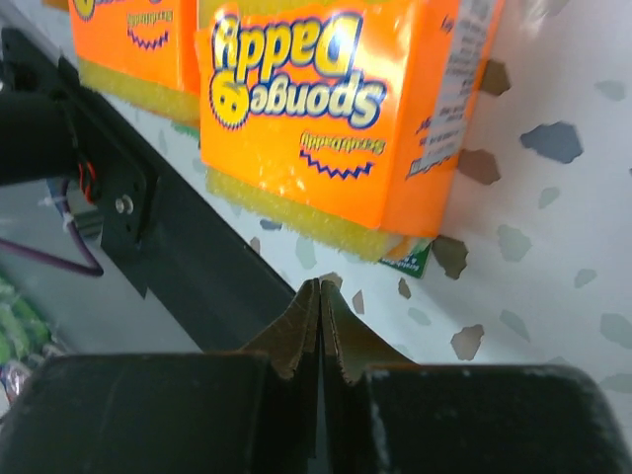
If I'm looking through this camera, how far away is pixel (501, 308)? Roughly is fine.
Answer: 16 centimeters
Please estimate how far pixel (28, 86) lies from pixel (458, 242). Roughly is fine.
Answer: 36 centimeters
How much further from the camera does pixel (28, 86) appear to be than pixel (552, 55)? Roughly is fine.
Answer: 19 centimeters
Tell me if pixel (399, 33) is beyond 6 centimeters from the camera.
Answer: yes
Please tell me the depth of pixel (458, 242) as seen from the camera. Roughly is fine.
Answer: 16 centimeters
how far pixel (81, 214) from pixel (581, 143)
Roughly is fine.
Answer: 38 centimeters
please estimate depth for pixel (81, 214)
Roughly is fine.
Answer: 35 centimeters
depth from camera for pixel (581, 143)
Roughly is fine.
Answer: 12 centimeters
